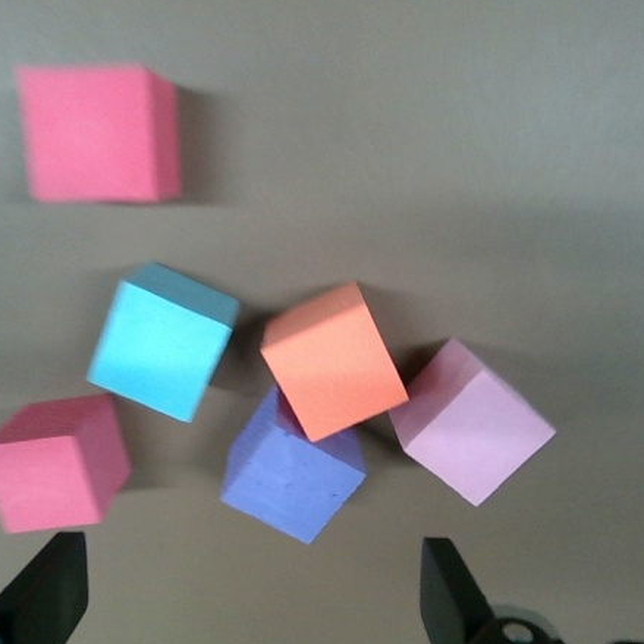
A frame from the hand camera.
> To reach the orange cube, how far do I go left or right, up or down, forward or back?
right: 2.9 centimetres, up: 4.8 centimetres, forward: 13.6 centimetres
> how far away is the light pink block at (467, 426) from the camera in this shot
approximately 30.9 centimetres
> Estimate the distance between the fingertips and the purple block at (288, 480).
approximately 15.9 centimetres
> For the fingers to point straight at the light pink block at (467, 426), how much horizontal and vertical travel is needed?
right: 10.6 centimetres, up: 0.9 centimetres
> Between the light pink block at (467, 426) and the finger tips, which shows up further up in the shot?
the light pink block at (467, 426)
